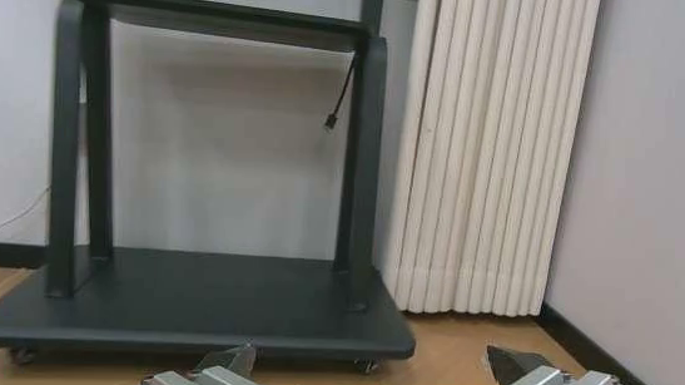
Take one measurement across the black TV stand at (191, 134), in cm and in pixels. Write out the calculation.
Physical size ≈ 55.0 cm
Edges: (191, 0), (191, 350)
Size in the image = 350 − 0 = 350 px
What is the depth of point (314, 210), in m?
1.191
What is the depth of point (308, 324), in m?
0.852
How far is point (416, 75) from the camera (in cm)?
98.7
